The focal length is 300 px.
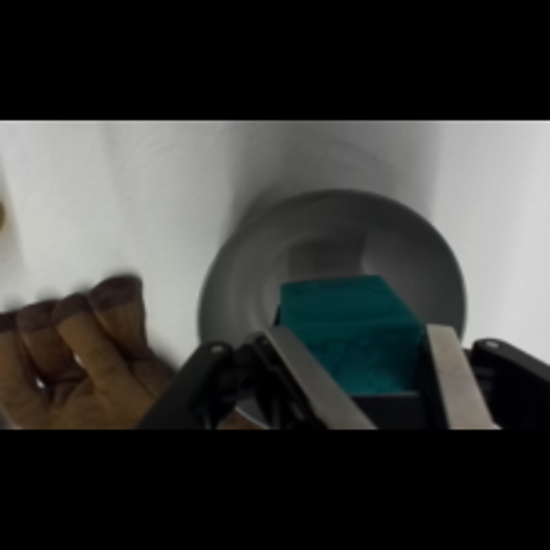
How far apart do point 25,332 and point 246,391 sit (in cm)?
20.4

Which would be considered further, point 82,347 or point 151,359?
point 151,359

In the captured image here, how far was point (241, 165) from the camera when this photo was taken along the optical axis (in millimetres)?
216

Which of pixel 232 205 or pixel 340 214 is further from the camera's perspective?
pixel 232 205

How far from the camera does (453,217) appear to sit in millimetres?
229

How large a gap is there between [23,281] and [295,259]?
0.700ft

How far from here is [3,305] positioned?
0.237m

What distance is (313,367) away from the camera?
0.089 metres

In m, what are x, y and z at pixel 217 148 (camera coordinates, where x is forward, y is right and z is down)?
(0.212, -0.042, -0.093)

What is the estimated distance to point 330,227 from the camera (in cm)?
21.4

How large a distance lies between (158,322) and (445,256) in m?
0.215

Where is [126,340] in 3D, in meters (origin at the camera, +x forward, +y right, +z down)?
(0.224, -0.113, 0.046)

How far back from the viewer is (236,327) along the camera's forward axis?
0.219 meters

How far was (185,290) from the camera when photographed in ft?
0.776

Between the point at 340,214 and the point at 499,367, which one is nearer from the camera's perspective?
the point at 499,367

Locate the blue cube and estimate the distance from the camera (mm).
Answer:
(349, 335), 116 mm

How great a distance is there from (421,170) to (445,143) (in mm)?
25

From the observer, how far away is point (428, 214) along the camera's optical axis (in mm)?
228
